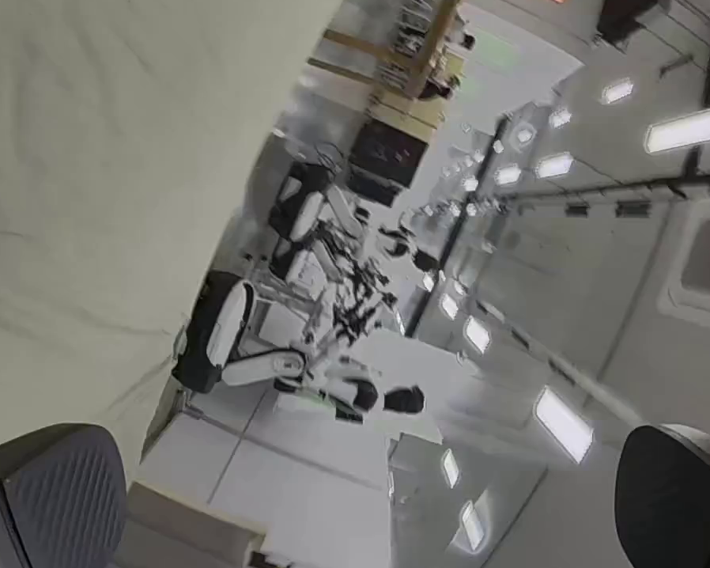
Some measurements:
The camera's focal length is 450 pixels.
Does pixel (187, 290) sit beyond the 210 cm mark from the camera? nope
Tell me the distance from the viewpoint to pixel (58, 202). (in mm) ~364 mm
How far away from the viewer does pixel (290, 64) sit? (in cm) ~87.2 cm
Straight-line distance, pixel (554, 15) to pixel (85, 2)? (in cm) ~774.7 cm
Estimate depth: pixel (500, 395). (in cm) ~630.3 cm
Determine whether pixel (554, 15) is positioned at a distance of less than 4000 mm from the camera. nope
